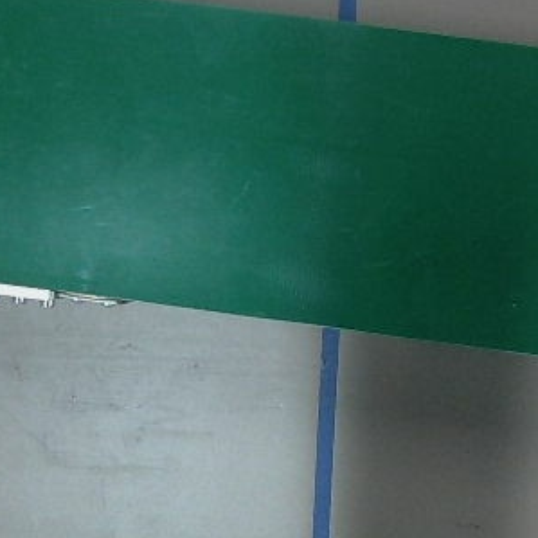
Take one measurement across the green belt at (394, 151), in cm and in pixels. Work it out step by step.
Physical size ≈ 14.7 cm
Opposite edges: (373, 331), (409, 33)
Apparent size = √((409 − 373)² + (331 − 33)²) = 300 px
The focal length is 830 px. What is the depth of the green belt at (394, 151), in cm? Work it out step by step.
Depth = focal length × physical size ÷ apparent size = 830 × 14.7 ÷ 300 = 40.7 cm
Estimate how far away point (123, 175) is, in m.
0.42
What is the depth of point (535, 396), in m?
0.49
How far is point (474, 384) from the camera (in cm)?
48.9
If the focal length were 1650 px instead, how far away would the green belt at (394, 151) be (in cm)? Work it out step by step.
Depth = focal length × physical size ÷ apparent size = 1650 × 14.7 ÷ 300 = 80.8 cm
